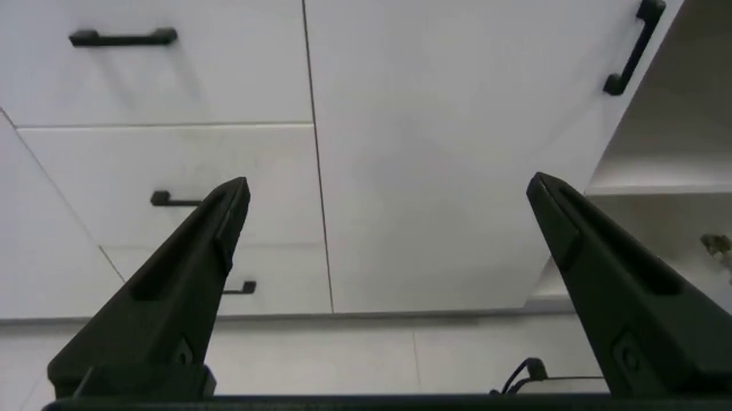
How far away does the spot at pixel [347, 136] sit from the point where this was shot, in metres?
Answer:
~0.482 metres
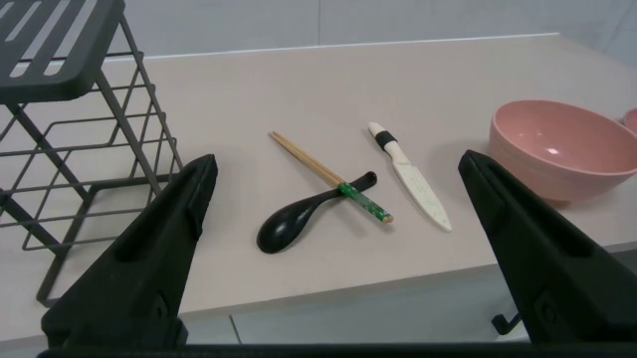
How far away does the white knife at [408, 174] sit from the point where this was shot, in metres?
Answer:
~0.401 metres
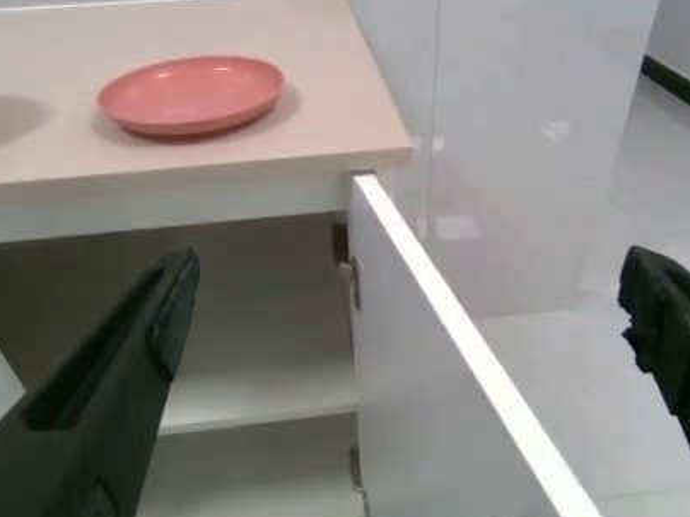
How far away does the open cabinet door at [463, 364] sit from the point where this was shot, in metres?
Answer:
~0.305 metres
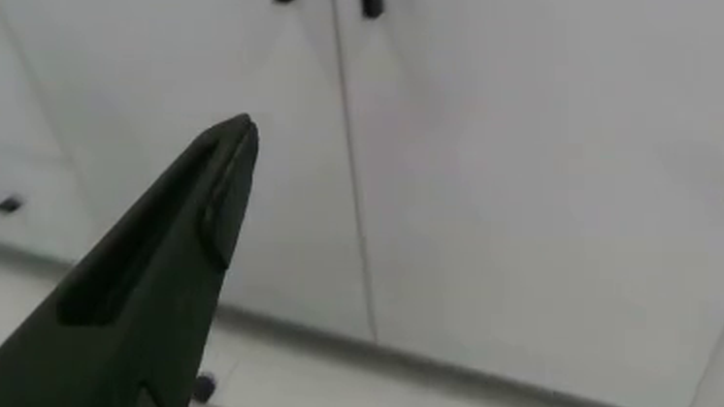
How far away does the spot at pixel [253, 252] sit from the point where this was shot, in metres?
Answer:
~0.819 metres
